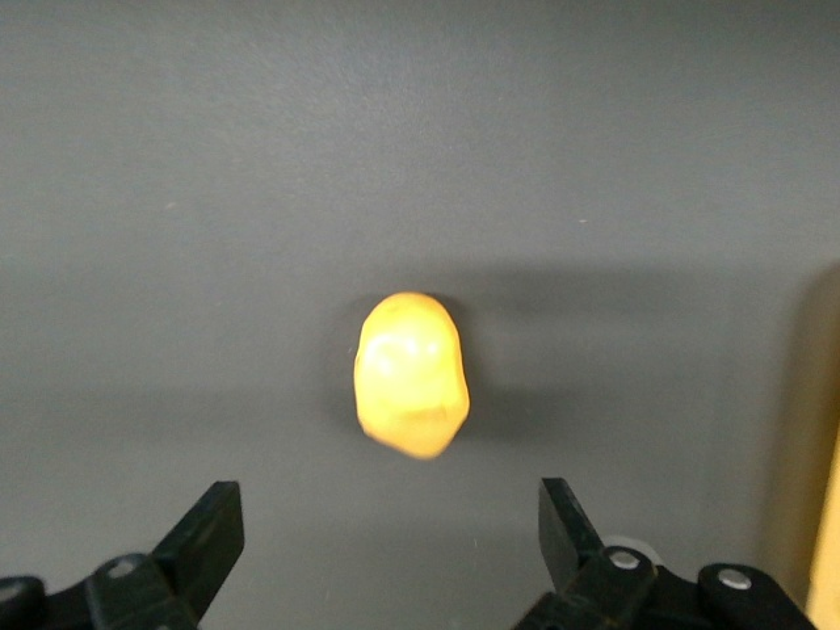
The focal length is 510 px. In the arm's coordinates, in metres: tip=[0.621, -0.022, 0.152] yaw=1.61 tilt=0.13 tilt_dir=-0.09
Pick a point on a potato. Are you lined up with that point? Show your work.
Potato: pixel (410, 374)
Where the gripper would land: (407, 396)
Error right in the image ≈ 0.002 m
Error up in the image ≈ 0.012 m
Image right, in the arm's axes = (cos(yaw), sin(yaw)) = (cos(1.61), sin(1.61)) = (-0.039, 0.999)
Image up, in the arm's axes = (-sin(yaw), cos(yaw)) = (-0.999, -0.039)
Move = error right × image right + error up × image up = 0.002 × (-0.039, 0.999) + 0.012 × (-0.999, -0.039) = (-0.012, 0.002) m
Goal = tip + move = (0.621, -0.022) + (-0.012, 0.002) = (0.609, -0.020) m
Distance to move = √((-0.012)² + 0.002²) = 0.012 m
Lined up (within 0.02 m)? 0.012 < 0.02, so yes
